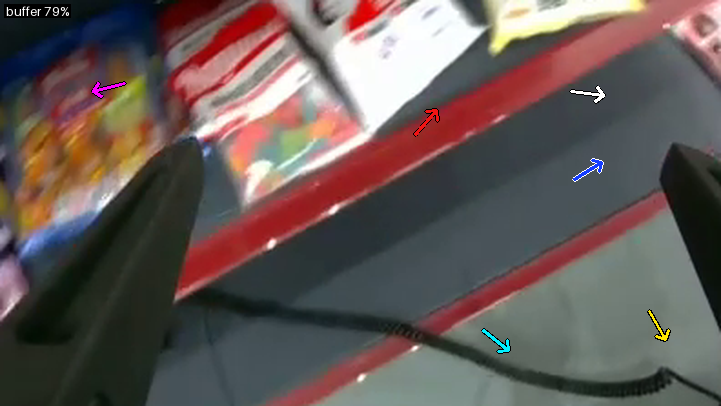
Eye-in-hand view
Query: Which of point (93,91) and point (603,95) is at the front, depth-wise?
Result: point (93,91)
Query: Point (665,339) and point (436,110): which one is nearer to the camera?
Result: Point (436,110).
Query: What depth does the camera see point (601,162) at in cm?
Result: 88.0 cm from the camera.
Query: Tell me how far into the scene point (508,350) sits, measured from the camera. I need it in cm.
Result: Close to 90.5 cm.
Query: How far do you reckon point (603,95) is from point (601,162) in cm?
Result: The distance is about 11.4 cm.
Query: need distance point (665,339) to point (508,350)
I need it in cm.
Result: 22.7 cm or so.
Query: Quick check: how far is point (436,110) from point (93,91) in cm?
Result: Looks like 33.2 cm.
